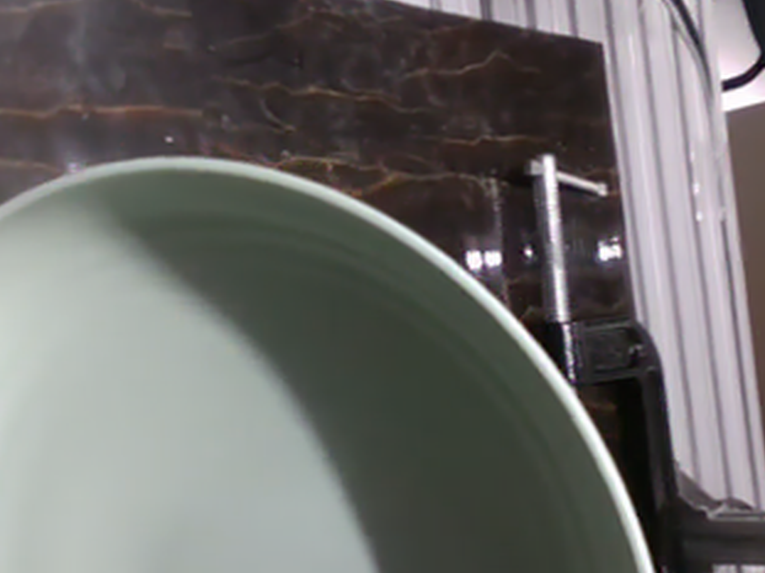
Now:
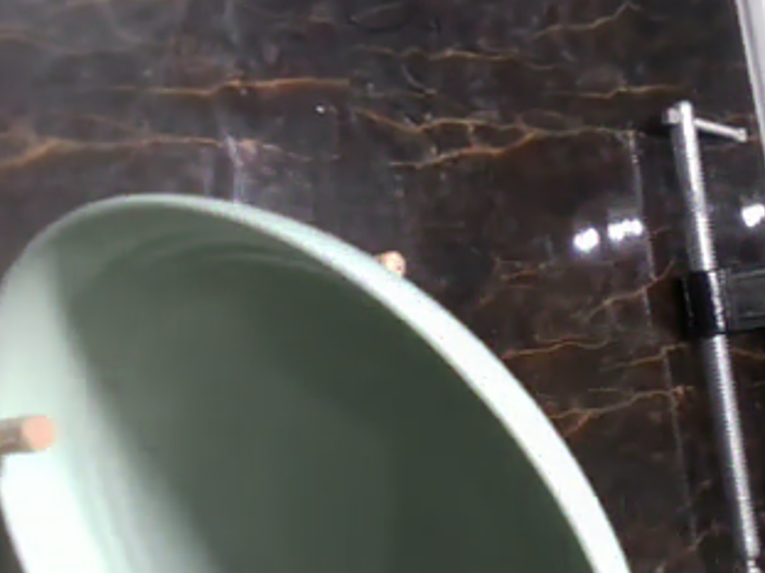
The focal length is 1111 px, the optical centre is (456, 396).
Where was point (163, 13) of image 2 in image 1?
[1, 29]
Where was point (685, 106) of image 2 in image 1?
[547, 159]
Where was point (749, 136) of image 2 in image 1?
[609, 191]
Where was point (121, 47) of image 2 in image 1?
out of view
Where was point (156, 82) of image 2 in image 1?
out of view
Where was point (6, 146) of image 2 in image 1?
out of view
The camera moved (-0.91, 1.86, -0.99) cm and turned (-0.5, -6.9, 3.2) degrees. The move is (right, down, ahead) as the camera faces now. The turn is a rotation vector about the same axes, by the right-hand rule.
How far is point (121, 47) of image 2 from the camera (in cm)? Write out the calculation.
In image 1: out of view, so can't triangulate
Depth ≈ 41.7 cm
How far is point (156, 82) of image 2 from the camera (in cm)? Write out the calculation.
In image 1: out of view, so can't triangulate
Depth ≈ 42.5 cm
